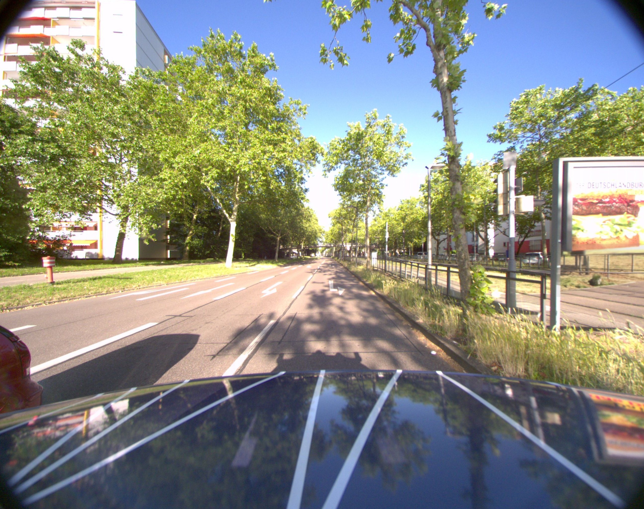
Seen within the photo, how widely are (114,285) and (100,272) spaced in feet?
23.1

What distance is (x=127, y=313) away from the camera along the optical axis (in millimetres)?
7283

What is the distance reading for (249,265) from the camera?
28689mm

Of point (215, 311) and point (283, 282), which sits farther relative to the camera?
point (283, 282)

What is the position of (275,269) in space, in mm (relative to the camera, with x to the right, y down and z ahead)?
(-5840, 1463, 27834)

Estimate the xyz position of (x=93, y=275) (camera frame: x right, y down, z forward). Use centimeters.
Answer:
(-1434, 115, 1409)

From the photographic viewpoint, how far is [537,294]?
359cm

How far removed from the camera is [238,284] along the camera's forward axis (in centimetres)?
1375

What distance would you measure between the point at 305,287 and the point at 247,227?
40305 mm

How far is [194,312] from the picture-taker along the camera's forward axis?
718cm

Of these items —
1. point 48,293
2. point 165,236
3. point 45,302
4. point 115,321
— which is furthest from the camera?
point 165,236

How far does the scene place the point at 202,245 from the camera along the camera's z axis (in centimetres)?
3593

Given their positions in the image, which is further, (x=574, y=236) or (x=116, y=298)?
(x=116, y=298)

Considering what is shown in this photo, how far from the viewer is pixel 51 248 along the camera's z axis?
56.8ft

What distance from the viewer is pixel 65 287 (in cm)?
1011

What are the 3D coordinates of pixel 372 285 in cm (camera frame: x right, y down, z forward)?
(223, 132, 1034)

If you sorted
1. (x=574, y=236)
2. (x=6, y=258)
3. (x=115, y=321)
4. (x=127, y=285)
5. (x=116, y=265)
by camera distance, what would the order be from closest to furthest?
(x=574, y=236)
(x=115, y=321)
(x=127, y=285)
(x=6, y=258)
(x=116, y=265)

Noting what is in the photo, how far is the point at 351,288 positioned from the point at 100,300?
10.7 metres

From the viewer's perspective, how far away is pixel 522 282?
3.90m

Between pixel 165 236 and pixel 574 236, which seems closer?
pixel 574 236

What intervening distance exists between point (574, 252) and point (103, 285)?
16406mm

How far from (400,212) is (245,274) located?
98.9ft

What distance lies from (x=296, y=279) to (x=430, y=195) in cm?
1032
